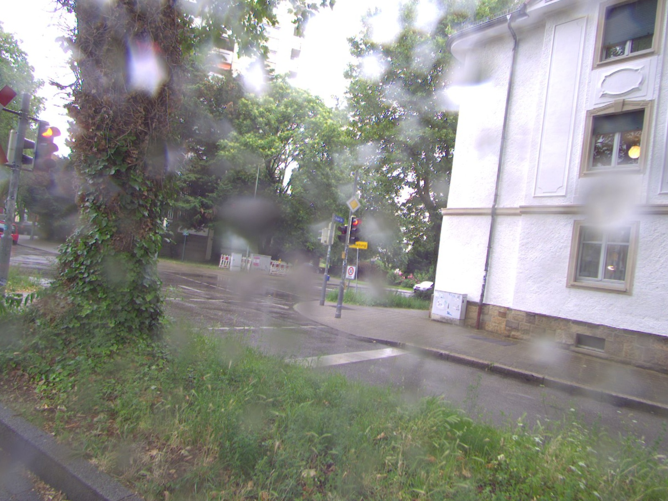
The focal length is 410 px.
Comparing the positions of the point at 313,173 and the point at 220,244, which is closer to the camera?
the point at 313,173

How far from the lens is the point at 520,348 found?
10691 millimetres

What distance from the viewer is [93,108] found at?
4178mm

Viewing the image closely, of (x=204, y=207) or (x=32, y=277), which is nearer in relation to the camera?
(x=32, y=277)

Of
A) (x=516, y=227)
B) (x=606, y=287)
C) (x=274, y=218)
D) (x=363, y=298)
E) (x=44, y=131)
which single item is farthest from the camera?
(x=274, y=218)

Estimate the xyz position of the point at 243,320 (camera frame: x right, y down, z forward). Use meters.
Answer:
(-2.17, 1.63, 9.91)

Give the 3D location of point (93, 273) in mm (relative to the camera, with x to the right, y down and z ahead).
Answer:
(-2400, 221, 4171)

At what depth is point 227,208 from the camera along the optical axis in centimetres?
3344

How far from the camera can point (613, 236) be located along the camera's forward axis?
11096 millimetres

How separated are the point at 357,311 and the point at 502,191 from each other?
641 centimetres

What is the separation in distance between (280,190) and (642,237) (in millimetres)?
26574

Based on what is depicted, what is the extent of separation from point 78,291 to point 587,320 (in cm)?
1154

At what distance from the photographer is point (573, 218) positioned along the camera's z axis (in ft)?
37.4

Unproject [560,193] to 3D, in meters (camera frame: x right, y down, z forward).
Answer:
(6.51, -1.57, 11.74)

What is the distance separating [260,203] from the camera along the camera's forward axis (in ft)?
114

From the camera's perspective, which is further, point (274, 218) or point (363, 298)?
point (274, 218)

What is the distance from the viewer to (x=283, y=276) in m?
35.6

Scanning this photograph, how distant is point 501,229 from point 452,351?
18.7 ft

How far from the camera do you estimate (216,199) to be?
32537 millimetres

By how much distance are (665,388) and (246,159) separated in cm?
3052

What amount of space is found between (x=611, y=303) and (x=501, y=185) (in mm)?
4791

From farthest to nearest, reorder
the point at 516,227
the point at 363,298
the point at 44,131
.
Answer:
the point at 363,298
the point at 516,227
the point at 44,131

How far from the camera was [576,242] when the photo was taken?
1126 centimetres
